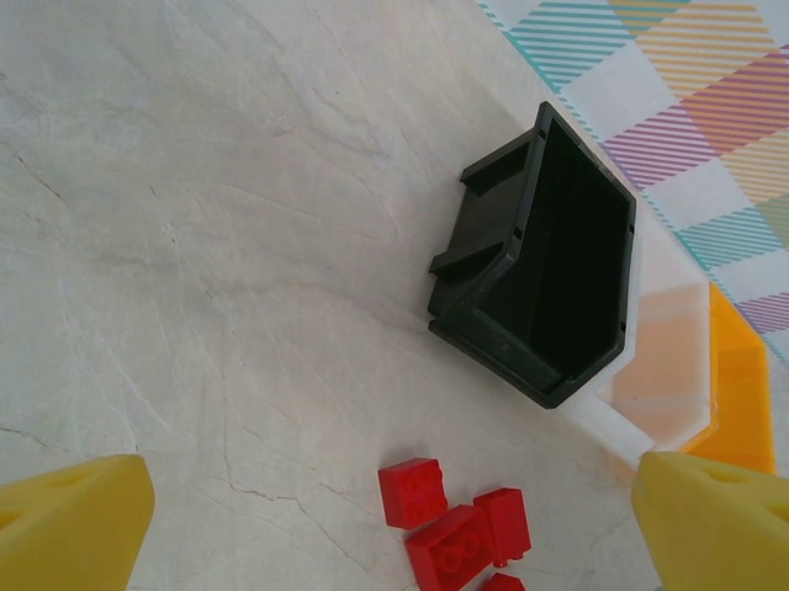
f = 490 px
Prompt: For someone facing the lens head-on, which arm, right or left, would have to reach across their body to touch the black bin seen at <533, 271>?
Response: right

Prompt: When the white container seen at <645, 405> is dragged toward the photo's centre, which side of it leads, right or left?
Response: left

